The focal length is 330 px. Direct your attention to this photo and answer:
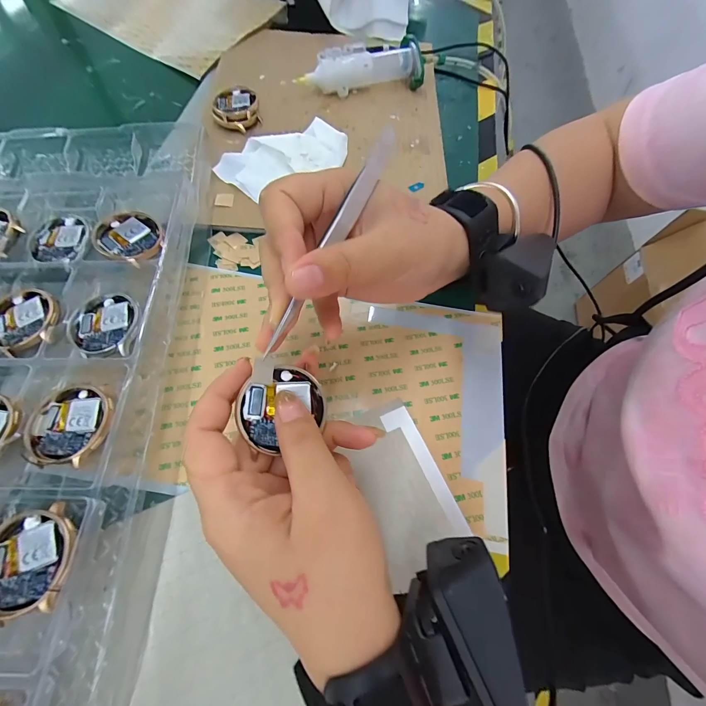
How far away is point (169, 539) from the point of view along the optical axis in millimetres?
194

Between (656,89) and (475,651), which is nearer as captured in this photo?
(475,651)

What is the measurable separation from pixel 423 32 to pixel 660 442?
0.644 metres

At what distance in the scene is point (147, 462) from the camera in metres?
0.208

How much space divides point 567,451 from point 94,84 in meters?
0.667

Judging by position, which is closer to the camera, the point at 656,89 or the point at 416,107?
the point at 656,89

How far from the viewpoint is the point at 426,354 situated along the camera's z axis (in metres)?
0.254

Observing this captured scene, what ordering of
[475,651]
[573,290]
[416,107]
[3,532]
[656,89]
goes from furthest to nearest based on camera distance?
[573,290] → [416,107] → [656,89] → [3,532] → [475,651]

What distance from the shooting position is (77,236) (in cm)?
24.6

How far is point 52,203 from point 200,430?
0.807 feet

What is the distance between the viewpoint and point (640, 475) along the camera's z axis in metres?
0.193

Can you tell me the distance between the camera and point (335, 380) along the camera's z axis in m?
0.241

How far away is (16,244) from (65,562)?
0.225 meters

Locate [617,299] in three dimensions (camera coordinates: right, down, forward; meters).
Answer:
(0.812, -0.165, 1.018)

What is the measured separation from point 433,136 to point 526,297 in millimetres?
260

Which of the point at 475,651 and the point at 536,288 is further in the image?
the point at 536,288

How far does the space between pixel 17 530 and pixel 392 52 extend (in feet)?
1.660

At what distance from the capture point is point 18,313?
0.223 m

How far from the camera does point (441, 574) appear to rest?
0.452ft

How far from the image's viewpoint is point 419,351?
255 mm

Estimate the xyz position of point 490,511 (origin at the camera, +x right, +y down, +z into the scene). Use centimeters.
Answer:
(8.7, 10.0, 20.9)

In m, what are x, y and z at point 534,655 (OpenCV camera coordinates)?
(0.190, 0.318, 0.348)

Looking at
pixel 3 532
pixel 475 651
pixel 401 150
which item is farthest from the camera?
pixel 401 150
